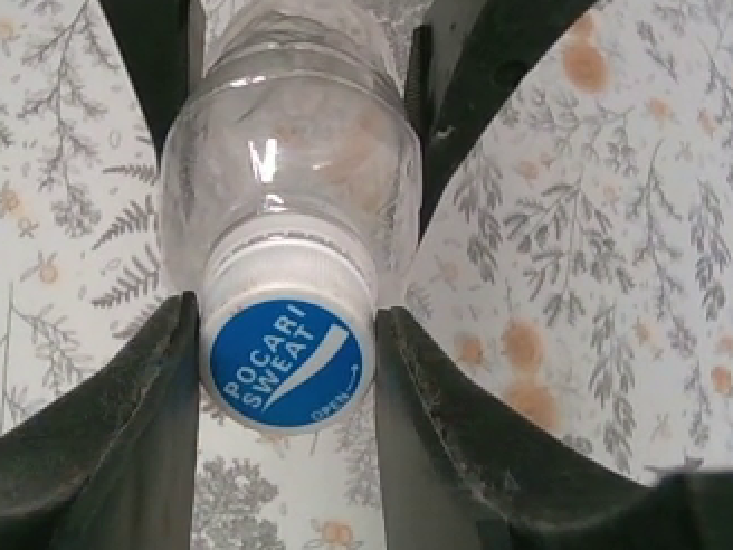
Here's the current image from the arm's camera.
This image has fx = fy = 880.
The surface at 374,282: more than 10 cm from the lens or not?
yes
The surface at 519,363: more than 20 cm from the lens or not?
yes
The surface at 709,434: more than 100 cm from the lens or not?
no
